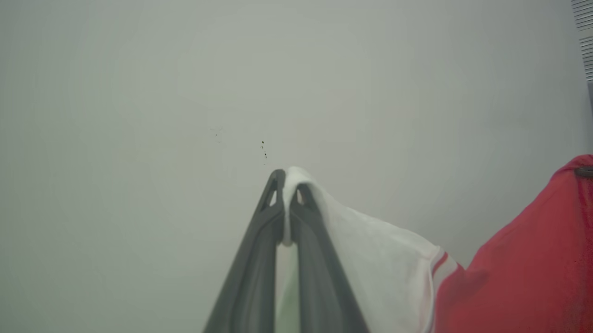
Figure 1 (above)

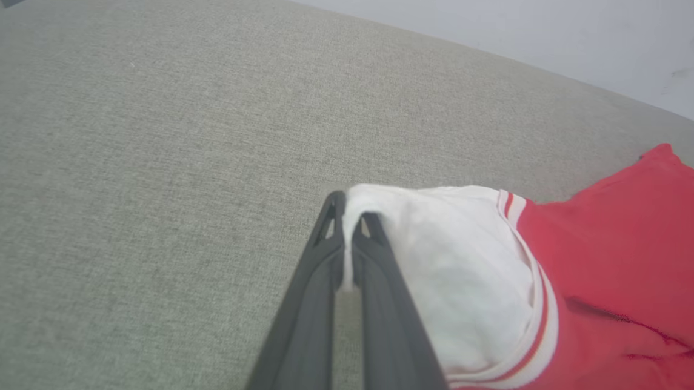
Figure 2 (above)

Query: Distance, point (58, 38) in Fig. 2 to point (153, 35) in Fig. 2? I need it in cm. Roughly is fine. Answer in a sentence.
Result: Going straight from point (58, 38) in Fig. 2 to point (153, 35) in Fig. 2 covers 8 cm.
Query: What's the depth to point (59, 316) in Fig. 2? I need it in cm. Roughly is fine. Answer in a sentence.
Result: The image puts point (59, 316) in Fig. 2 at a depth of 14 cm.
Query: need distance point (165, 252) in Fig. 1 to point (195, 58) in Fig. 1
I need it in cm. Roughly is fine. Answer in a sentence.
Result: Taking depth into account, point (165, 252) in Fig. 1 and point (195, 58) in Fig. 1 are 39 cm apart.
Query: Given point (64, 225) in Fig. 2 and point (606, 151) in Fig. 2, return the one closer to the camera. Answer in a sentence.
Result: In the comparison between point (64, 225) in Fig. 2 and point (606, 151) in Fig. 2, the closer to the camera is point (64, 225) in Fig. 2.
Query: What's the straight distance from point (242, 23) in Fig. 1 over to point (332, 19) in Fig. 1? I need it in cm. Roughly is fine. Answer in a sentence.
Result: Measured point to point, point (242, 23) in Fig. 1 and point (332, 19) in Fig. 1 are 17 cm apart.
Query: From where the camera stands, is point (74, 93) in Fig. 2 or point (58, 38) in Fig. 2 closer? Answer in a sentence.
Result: Weighing point (74, 93) in Fig. 2 against point (58, 38) in Fig. 2 for camera distance, the nearer is point (74, 93) in Fig. 2.
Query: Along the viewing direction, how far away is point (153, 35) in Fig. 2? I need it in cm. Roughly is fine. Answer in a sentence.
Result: Point (153, 35) in Fig. 2 has a depth from the camera of 27 cm.
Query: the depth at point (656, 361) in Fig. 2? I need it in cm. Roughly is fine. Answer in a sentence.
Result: Judging by eye, point (656, 361) in Fig. 2 is 16 cm from the camera.
